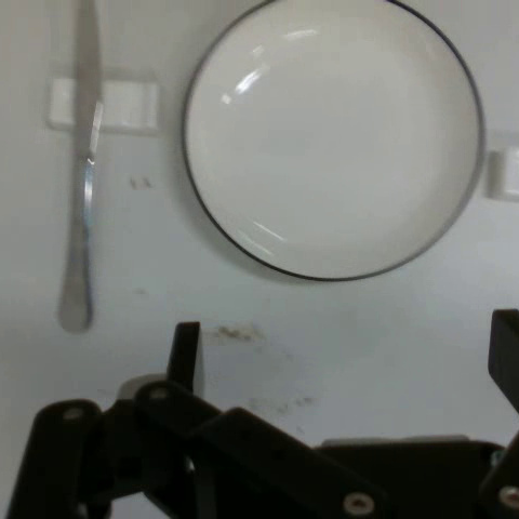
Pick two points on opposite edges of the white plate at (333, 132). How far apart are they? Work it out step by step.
True span: about 18.6 cm
Opposite edges: (184, 139), (482, 139)
Span in the image = 482 - 184 = 298 px
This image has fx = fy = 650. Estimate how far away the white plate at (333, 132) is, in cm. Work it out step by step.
Depth = focal length * true span / span in the image = 650 * 18.6 / 298 = 40.6 cm
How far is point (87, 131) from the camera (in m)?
0.44
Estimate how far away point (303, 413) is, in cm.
42.2
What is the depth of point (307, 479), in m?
0.10
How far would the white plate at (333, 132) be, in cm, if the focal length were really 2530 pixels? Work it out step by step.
Depth = focal length * true span / span in the image = 2530 * 18.6 / 298 = 157.9 cm
